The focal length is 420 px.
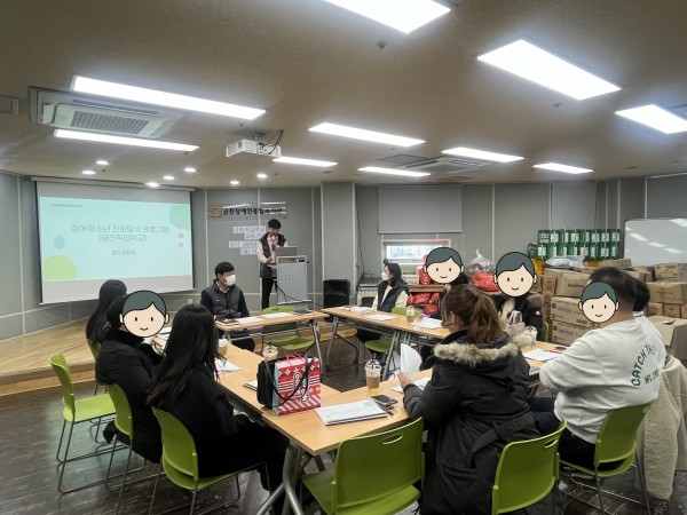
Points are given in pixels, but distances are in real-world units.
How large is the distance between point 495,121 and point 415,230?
434 centimetres

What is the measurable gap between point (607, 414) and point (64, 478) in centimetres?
340

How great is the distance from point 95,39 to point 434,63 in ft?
6.27

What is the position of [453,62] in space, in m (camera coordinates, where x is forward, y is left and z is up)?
(2.57, -0.68, 1.20)

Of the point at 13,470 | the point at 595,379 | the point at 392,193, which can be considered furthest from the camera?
the point at 392,193

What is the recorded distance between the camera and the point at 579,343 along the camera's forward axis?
2088 millimetres

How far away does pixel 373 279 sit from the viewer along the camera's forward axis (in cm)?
820

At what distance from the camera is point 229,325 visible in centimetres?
418

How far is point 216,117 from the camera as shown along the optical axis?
3.56m

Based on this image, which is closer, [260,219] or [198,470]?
[198,470]

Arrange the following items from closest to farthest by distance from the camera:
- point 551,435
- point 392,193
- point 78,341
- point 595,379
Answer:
point 551,435 → point 595,379 → point 78,341 → point 392,193

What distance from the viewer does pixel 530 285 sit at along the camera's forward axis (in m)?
3.14

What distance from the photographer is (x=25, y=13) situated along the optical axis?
1.95 m

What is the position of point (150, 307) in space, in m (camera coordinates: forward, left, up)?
(2.52, 1.16, -0.30)

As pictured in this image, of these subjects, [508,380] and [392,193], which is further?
[392,193]

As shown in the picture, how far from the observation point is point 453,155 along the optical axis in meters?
5.42

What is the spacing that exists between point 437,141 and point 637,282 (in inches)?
111

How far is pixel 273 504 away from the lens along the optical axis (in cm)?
211

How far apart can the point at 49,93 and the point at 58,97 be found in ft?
0.21

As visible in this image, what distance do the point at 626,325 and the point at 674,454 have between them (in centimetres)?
94

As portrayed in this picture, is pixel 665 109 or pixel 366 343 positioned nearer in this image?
pixel 665 109

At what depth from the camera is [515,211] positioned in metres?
8.31

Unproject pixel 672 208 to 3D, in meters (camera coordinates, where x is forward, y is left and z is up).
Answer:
(7.47, -5.87, 0.87)
